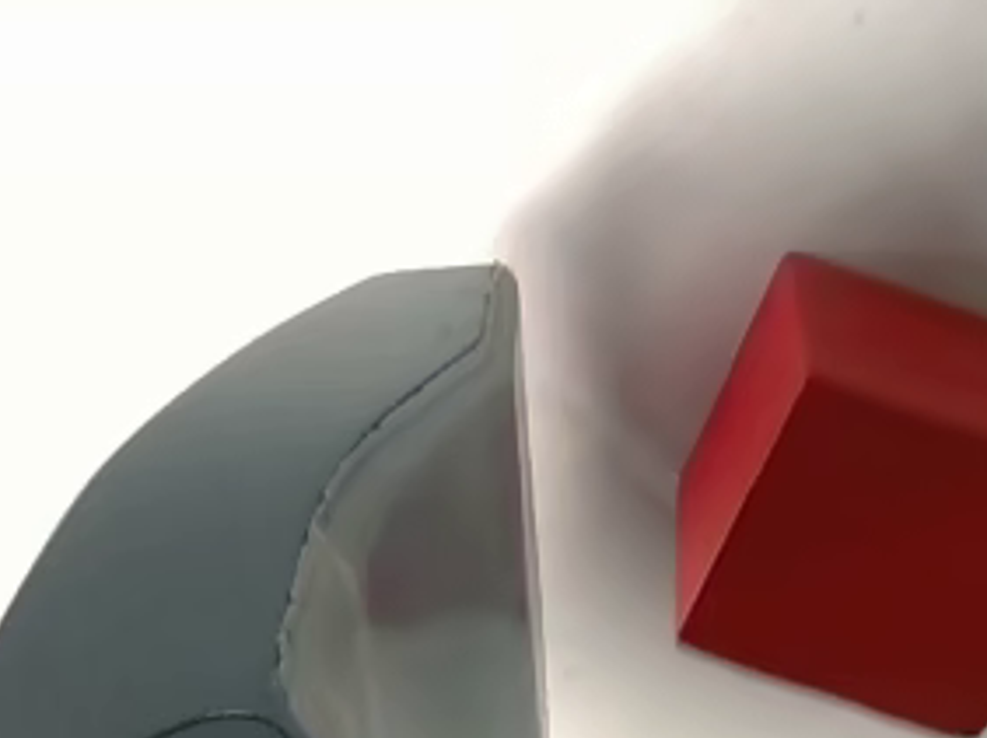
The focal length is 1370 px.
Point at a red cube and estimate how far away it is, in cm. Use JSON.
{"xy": [908, 484], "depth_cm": 15.2}
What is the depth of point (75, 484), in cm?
21.4
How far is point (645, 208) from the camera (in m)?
0.182
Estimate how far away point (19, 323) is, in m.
0.202
